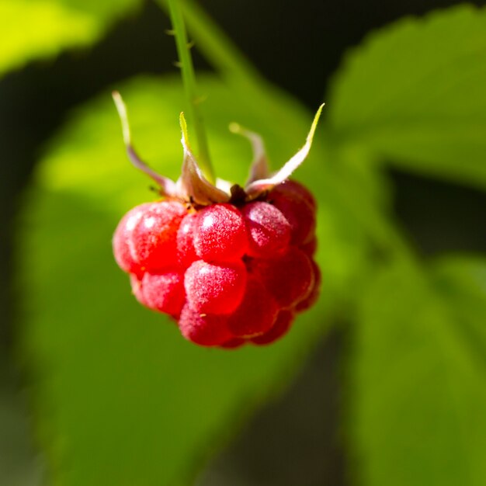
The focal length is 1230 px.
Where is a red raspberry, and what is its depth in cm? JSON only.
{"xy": [222, 246], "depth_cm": 8.4}
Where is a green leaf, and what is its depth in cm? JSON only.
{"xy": [120, 341], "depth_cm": 13.4}
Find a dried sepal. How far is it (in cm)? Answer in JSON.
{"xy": [133, 155], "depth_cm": 9.0}
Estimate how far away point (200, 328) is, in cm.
8.8
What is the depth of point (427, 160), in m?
0.13
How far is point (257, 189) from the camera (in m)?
0.09
